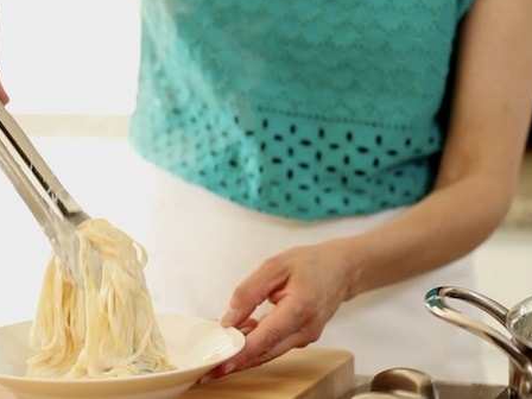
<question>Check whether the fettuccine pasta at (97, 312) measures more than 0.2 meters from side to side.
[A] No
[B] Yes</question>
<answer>[A] No</answer>
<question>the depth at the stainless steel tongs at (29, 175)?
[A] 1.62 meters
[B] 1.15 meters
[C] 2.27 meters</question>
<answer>[A] 1.62 meters</answer>
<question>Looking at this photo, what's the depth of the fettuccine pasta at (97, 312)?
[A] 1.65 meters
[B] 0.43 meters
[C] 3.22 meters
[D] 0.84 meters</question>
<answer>[A] 1.65 meters</answer>
